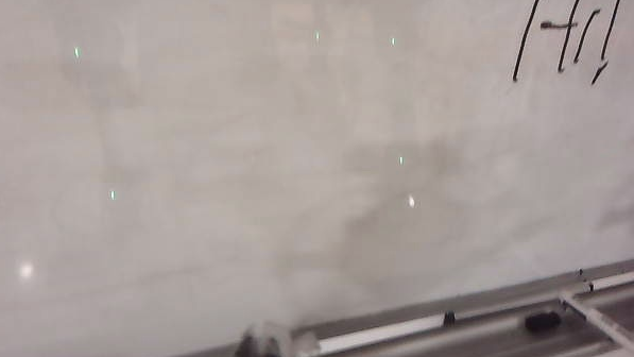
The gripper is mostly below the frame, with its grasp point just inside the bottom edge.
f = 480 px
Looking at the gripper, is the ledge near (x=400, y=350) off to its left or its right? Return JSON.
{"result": "right"}
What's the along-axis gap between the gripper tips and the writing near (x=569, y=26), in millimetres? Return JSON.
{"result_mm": 321}
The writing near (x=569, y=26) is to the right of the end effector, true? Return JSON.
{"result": true}
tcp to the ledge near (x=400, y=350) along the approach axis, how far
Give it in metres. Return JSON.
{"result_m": 0.261}
